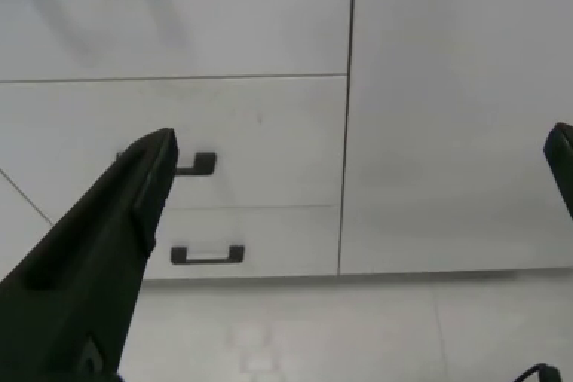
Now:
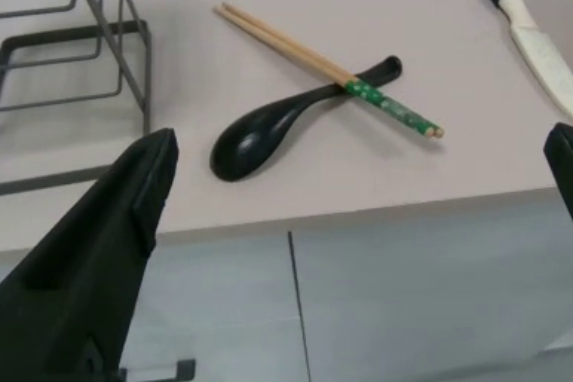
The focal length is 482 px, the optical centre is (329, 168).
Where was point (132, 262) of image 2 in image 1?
on the gripper
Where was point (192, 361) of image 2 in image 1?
[214, 150]
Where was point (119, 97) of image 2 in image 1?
out of view
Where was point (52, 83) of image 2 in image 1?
out of view
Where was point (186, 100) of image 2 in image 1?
out of view
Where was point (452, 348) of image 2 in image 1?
[508, 203]
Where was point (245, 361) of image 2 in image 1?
[274, 169]
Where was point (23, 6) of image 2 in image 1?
out of view
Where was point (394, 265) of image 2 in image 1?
out of view
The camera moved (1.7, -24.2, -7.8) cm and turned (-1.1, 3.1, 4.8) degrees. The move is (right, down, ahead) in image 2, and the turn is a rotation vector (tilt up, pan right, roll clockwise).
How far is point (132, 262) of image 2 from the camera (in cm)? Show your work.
In image 1: it moves with the camera, so can't triangulate
Depth by eye ≈ 9.9 cm
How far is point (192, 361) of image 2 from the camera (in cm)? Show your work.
In image 1: (214, 150)
Lens distortion: small
Corrected for the turn = (214, 150) rotated by (1.1, -3.1, -4.8) degrees = (184, 151)
Disparity in y = 151 − 361 = -210 px
Pixels from centre = 151 − 168 = -17 px
Depth = (focal length × move down − pixels from centre × move ahead) / disparity = (482 × (-24.2) − (-17) × (-7.8)) / (-210) = (-11664.4 − 132.6) / (-210) = -11797 / (-210) = 56.2 cm
